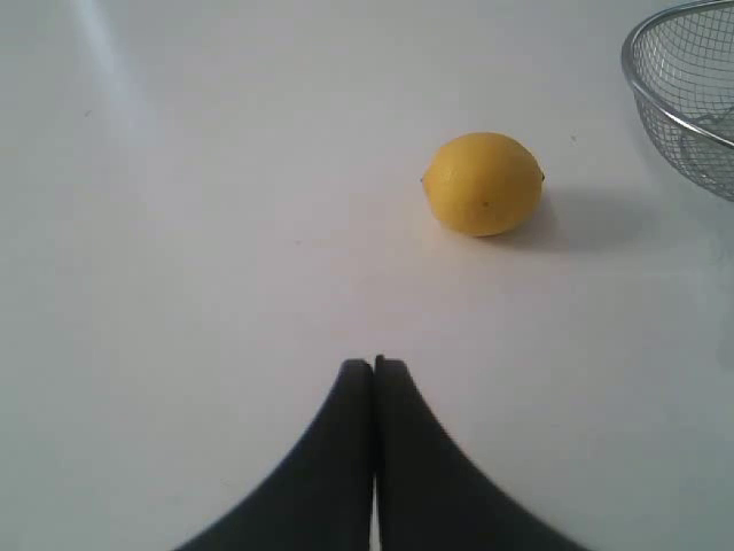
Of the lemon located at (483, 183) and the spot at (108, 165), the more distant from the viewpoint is the spot at (108, 165).
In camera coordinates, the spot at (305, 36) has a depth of fifty-two centimetres.
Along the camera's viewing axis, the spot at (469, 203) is twenty-nine centimetres out.
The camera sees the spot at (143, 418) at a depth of twenty-four centimetres.
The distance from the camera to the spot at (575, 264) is thirty centimetres.
